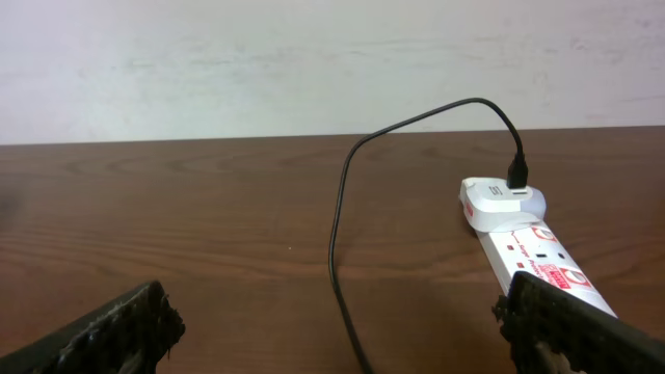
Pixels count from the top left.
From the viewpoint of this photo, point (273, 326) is 27.5 cm away.
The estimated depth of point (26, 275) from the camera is 35.3 cm.
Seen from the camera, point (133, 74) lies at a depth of 59.4 cm.
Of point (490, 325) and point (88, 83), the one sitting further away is point (88, 83).
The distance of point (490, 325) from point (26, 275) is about 45.6 cm.
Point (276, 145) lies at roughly 58.6 cm from the camera.
